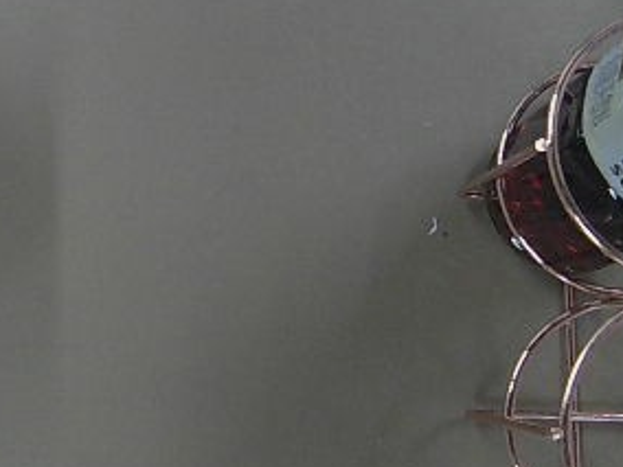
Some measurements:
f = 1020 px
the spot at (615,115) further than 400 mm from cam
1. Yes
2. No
2.
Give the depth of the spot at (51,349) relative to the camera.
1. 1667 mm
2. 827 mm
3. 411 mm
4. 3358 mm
3.
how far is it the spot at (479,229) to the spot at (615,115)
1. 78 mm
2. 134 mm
2.
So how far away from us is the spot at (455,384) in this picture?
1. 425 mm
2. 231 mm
1.
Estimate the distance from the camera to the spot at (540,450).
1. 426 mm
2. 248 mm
1.
